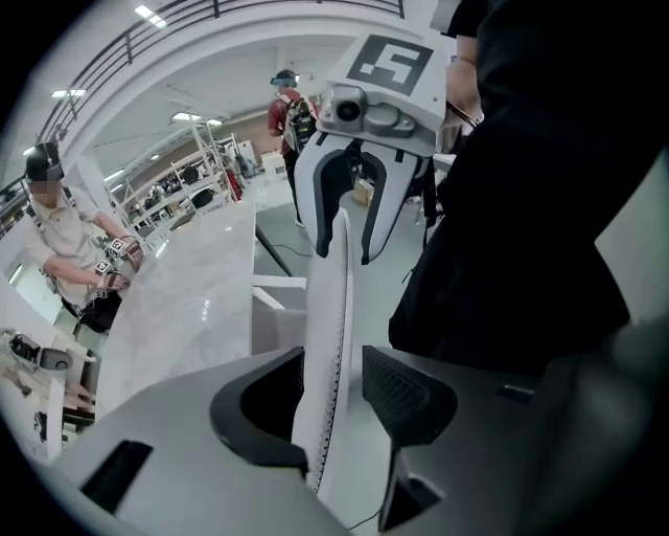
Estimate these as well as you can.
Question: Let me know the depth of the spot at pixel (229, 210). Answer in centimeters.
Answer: 67.1 cm

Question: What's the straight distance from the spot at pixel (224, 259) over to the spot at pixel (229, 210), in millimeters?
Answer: 408 mm

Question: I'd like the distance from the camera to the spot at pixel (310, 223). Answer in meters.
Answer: 0.132 m

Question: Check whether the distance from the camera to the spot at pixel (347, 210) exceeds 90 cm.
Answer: yes

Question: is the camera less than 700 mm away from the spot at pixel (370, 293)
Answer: no

